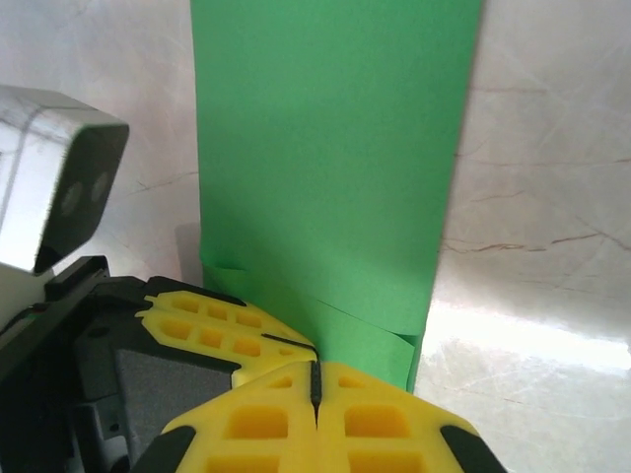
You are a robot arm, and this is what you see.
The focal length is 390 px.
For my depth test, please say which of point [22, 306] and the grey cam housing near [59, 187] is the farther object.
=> point [22, 306]
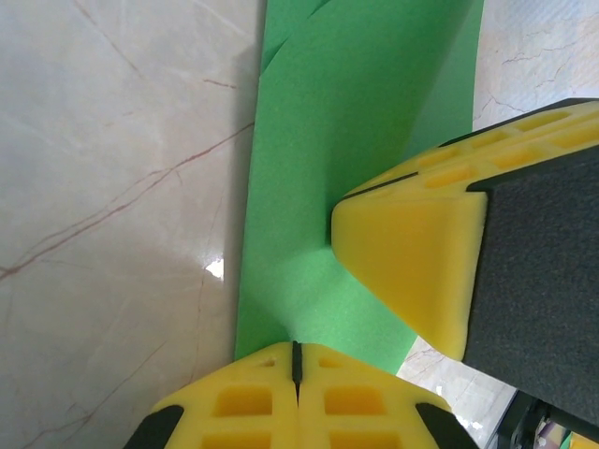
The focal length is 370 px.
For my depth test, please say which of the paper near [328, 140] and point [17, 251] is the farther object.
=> the paper near [328, 140]
